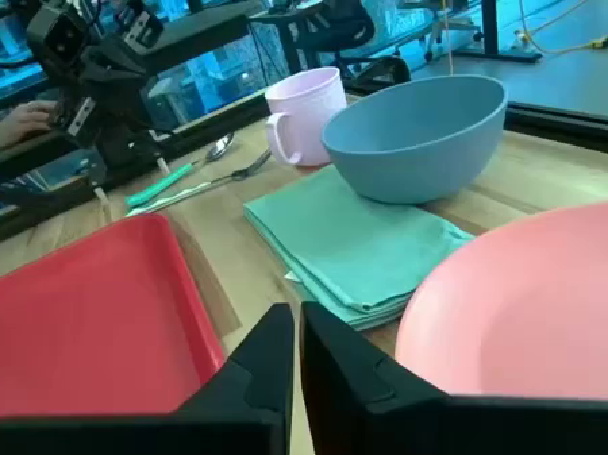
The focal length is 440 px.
(1) Which of the gripper's sides, right or left, faces away from the pink mug from the wrist camera's view?
Solution: left
(2) Suppose the gripper grabbed at its current spot and missed the pink mug; from the camera's view, was the pink mug to the left or right of the miss?
Solution: right
